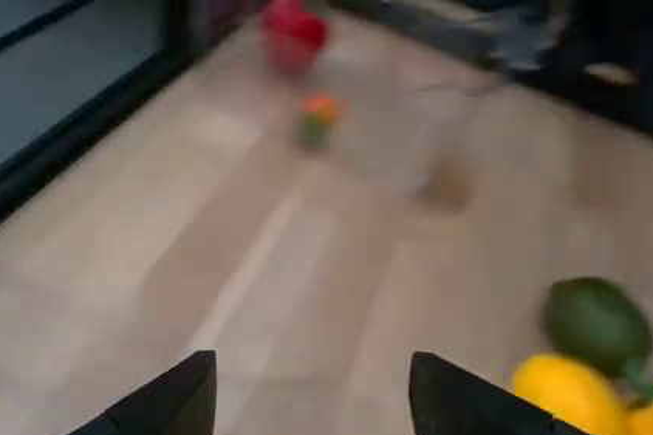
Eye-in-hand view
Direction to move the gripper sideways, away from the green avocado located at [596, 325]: left.
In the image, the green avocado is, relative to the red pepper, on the right.
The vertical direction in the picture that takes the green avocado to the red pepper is up.
